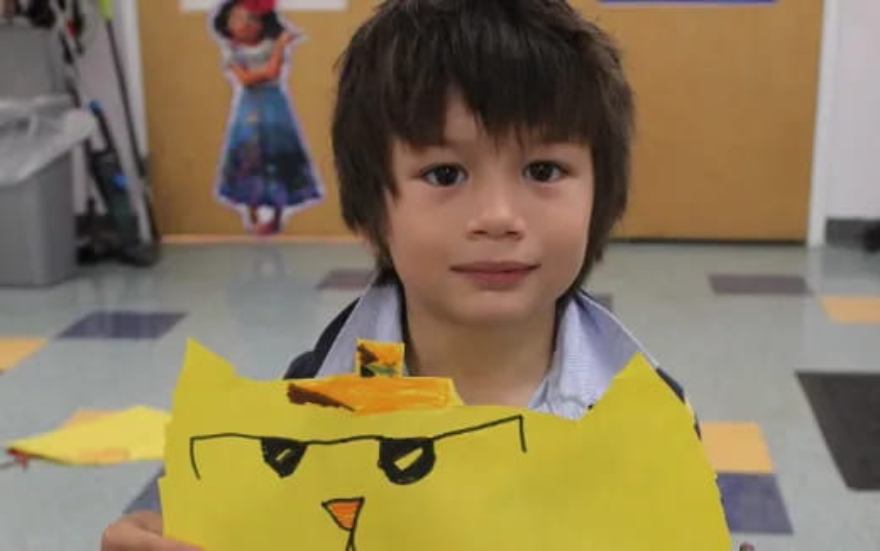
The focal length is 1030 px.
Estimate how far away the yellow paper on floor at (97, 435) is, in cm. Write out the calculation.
Edges: (7, 445), (165, 431)
Physical size ≈ 23.0 cm
Apparent size = √((165 - 7)² + (445 - 431)²) = 159 px
Depth = focal length × physical size / apparent size = 1030 × 23.0 / 159 = 149.0 cm
